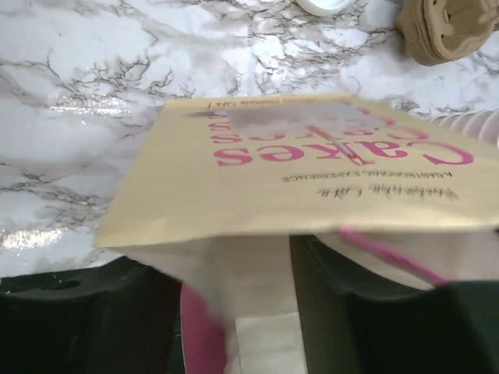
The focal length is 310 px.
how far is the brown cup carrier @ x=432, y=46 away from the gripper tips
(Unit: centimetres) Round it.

39

